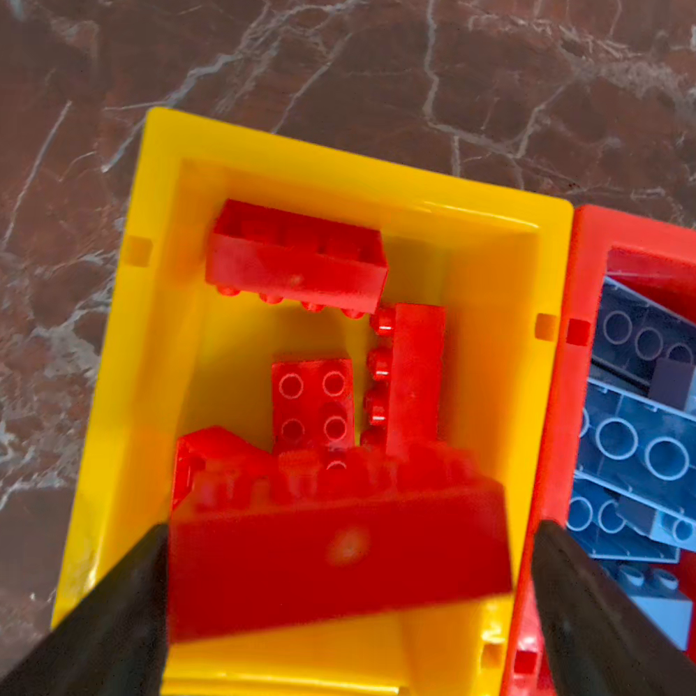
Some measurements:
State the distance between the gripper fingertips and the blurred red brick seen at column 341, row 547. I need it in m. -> 0.01
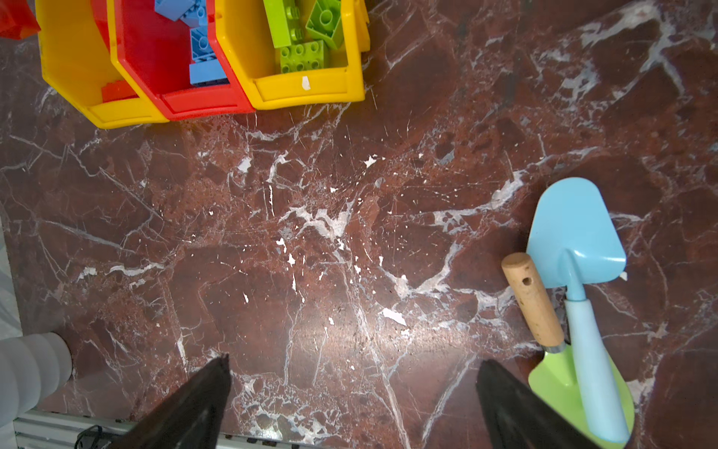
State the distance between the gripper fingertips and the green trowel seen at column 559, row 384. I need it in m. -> 0.25
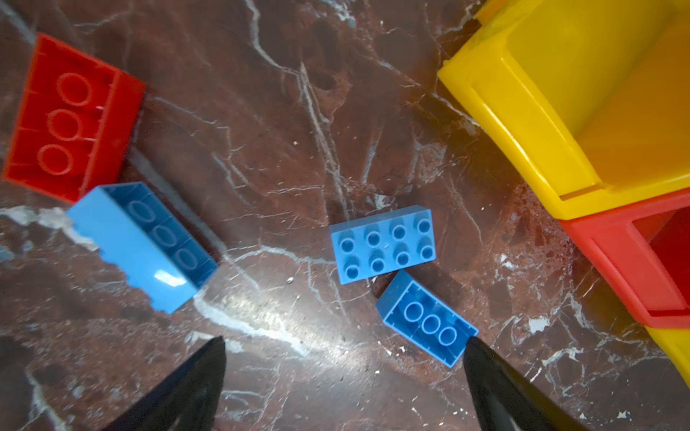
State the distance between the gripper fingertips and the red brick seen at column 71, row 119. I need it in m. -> 0.16
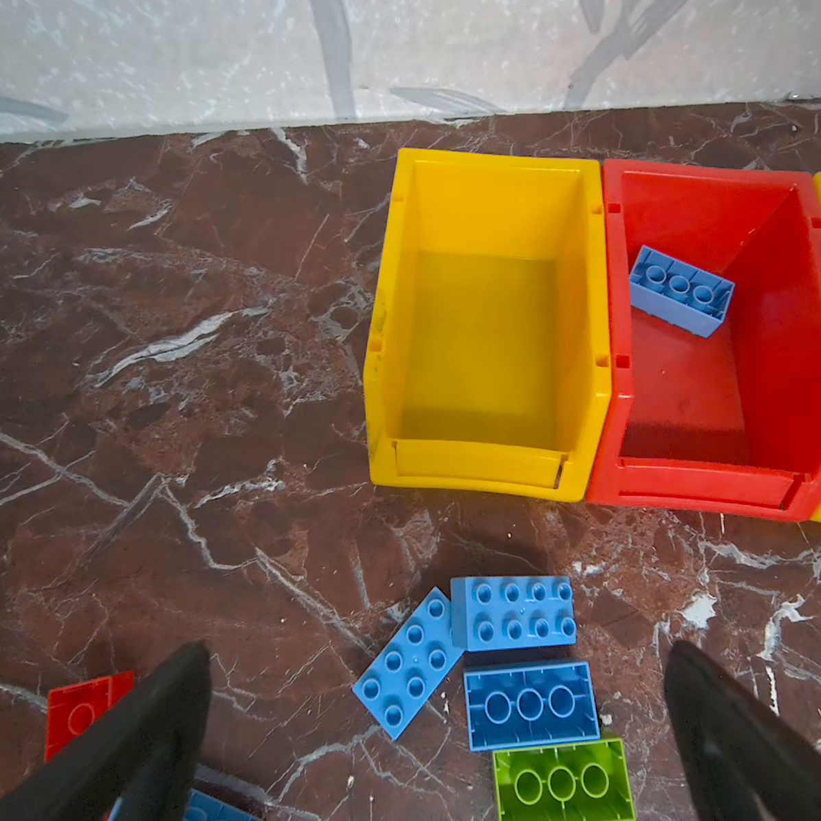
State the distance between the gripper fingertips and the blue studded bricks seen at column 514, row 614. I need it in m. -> 0.15
